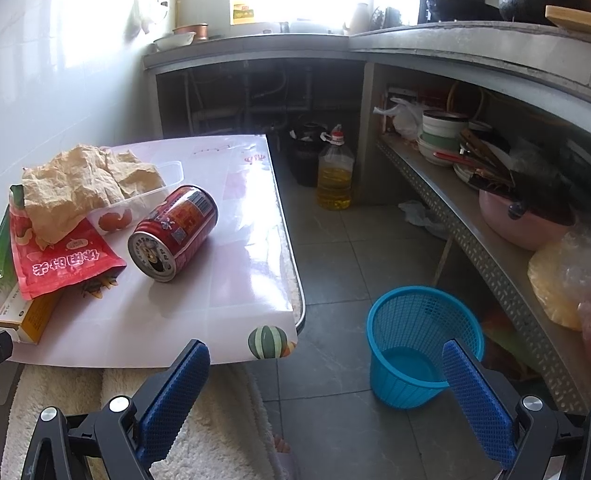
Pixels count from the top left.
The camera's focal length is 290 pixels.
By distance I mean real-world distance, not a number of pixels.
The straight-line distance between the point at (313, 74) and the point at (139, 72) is 89.4cm.
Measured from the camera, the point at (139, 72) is 100.2cm away.
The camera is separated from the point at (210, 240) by 32.3cm.
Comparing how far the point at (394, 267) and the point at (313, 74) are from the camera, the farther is the point at (313, 74).
